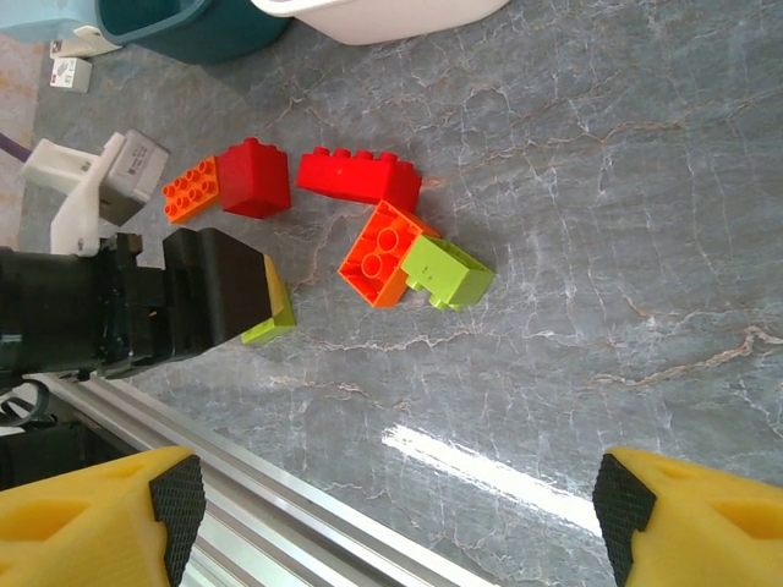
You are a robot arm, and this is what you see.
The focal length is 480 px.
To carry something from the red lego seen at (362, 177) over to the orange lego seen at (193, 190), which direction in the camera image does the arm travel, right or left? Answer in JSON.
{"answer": "left"}
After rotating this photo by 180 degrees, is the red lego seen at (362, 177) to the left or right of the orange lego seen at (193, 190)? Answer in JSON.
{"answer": "left"}
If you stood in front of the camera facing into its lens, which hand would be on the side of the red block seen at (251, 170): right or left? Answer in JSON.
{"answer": "right"}
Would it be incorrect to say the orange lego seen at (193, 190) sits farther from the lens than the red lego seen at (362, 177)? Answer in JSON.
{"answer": "no"}
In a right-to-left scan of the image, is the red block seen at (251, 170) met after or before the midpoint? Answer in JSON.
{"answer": "after"}
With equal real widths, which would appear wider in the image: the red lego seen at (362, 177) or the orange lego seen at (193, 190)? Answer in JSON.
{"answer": "the red lego"}
